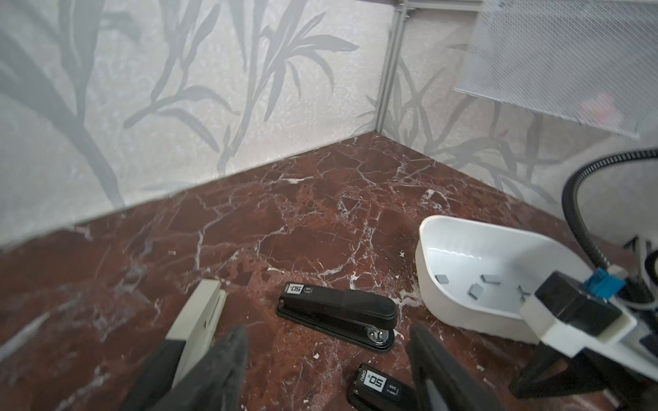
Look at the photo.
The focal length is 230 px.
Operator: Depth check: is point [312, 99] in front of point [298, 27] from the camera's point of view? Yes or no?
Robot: no
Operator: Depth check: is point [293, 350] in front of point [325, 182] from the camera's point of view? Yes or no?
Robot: yes
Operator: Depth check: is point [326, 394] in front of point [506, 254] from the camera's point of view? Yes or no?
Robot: yes
